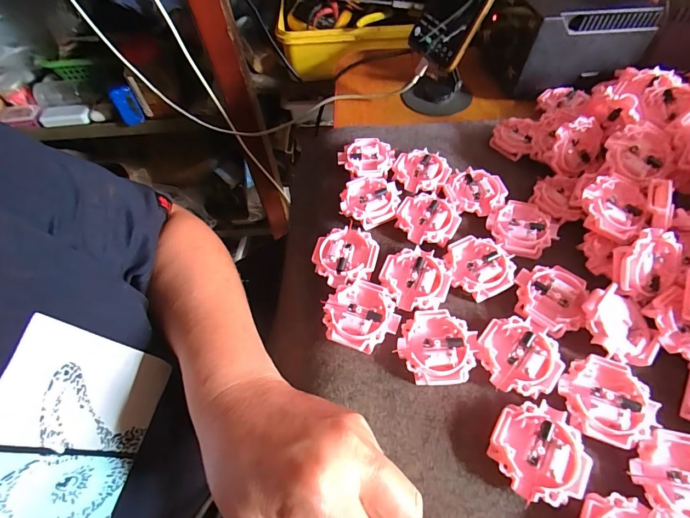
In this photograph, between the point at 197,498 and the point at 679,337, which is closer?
the point at 679,337

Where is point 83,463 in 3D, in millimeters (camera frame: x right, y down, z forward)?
(-153, 120, 215)

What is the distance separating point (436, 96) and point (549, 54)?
12.2 centimetres

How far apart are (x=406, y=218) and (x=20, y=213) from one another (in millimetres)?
262

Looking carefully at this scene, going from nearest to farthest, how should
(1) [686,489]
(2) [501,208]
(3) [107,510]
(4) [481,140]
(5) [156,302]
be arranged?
1. (1) [686,489]
2. (3) [107,510]
3. (5) [156,302]
4. (2) [501,208]
5. (4) [481,140]

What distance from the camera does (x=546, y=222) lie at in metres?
0.308

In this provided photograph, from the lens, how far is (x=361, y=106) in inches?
17.89

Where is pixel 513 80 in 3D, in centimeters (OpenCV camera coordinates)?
(19.6, -20.7, 42.6)

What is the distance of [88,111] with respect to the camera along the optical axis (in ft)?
2.415

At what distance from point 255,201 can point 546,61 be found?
2.559 feet

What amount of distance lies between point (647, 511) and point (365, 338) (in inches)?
7.19

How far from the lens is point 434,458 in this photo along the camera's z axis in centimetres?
23.1

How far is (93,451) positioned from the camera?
21.9 cm

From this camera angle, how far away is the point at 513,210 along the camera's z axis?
32.0cm

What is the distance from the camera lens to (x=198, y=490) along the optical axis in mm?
295

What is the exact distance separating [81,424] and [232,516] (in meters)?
0.112

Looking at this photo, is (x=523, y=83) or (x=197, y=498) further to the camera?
(x=523, y=83)

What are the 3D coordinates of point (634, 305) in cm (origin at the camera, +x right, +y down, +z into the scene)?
(21.0, 3.4, 26.6)

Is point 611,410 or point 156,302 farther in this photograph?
point 156,302

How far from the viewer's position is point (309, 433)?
0.586 feet

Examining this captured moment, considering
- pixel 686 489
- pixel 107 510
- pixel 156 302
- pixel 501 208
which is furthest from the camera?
pixel 501 208

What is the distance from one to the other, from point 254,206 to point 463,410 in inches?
34.62

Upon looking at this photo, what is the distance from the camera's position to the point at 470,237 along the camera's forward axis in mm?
304
